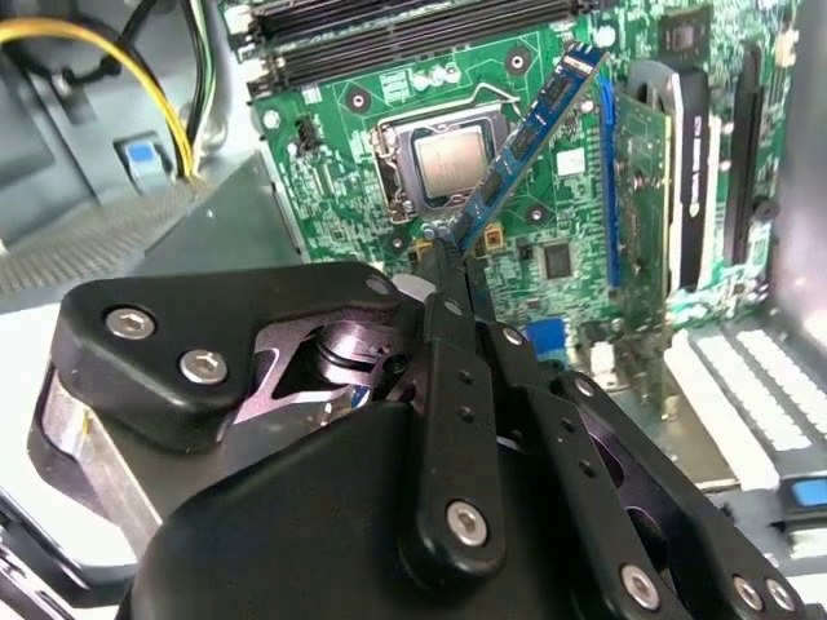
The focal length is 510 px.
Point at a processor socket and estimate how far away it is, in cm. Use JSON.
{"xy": [446, 163], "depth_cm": 25.0}
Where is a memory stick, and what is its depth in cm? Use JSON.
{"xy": [523, 144], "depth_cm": 17.5}
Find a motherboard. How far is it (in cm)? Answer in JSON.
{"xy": [350, 116], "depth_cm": 24.5}
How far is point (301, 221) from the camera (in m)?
0.28
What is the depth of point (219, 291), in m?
0.09
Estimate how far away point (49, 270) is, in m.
0.17
